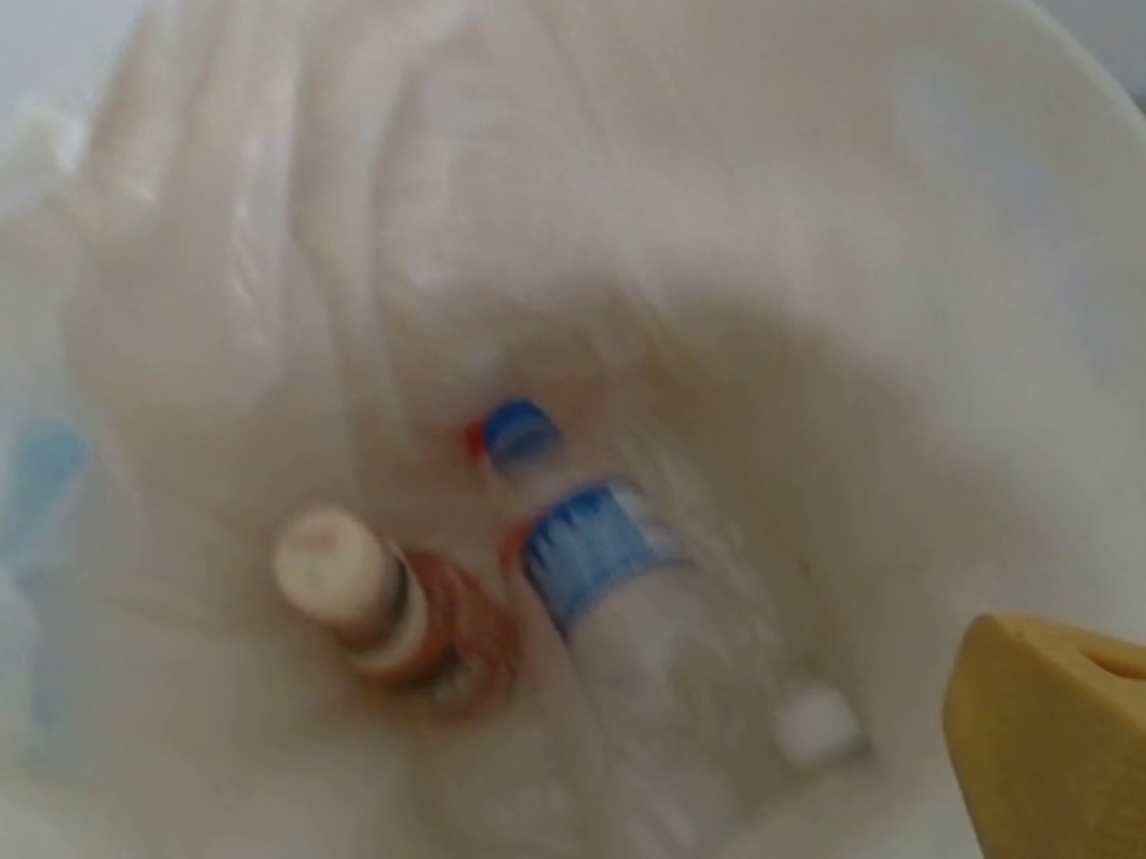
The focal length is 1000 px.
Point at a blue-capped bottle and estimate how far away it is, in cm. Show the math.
Position in the image: (708, 718)
Edge pixels: (486, 419), (764, 800)
Span in the image = sqrt((764 - 486)^2 + (800 - 419)^2) = 472 px
Real span ≈ 18.6 cm
Depth = focal length * real span / span in the image = 1000 * 18.6 / 472 = 39.4 cm
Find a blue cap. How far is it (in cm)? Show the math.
Position in the image: (515, 432)
Edge pixels: (485, 446), (547, 417)
Span in the image = sqrt((547 - 485)^2 + (446 - 417)^2) = 68 px
Real span ≈ 3.0 cm
Depth = focal length * real span / span in the image = 1000 * 3.0 / 68 = 44.1 cm
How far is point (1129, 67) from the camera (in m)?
0.491
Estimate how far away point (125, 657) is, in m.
0.251
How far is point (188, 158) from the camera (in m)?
0.276
